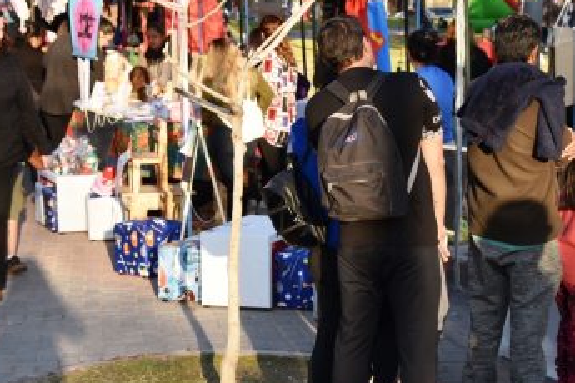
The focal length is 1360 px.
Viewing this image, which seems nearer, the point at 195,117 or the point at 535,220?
the point at 535,220

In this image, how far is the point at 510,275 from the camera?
6.17 metres

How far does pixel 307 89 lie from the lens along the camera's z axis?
14442mm

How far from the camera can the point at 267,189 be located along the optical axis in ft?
18.7

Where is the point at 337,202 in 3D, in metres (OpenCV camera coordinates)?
(0.19, 0.04, 5.27)

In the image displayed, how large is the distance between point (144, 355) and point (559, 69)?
6865mm

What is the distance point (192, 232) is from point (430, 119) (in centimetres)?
566

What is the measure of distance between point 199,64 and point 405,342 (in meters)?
5.79

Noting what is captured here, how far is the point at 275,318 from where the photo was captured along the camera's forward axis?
28.7 feet

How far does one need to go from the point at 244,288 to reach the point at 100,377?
1790 millimetres

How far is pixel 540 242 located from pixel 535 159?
37 cm

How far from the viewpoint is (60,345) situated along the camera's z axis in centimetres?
804

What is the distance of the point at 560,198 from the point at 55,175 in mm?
6592

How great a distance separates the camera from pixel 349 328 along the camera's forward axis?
550 centimetres

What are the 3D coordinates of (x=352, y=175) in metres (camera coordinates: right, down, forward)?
(0.25, -0.06, 5.21)

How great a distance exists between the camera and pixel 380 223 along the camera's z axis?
5.36 metres

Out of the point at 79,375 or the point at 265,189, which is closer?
the point at 265,189

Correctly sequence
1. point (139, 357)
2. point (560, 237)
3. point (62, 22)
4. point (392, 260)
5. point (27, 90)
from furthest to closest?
point (62, 22) → point (27, 90) → point (139, 357) → point (560, 237) → point (392, 260)

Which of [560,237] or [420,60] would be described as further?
[420,60]

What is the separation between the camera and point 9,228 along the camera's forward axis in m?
9.93

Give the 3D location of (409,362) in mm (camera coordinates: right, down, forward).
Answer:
(487, 683, 5469)

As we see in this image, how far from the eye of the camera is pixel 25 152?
919 cm

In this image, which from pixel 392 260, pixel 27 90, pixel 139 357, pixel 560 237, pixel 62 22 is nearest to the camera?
pixel 392 260
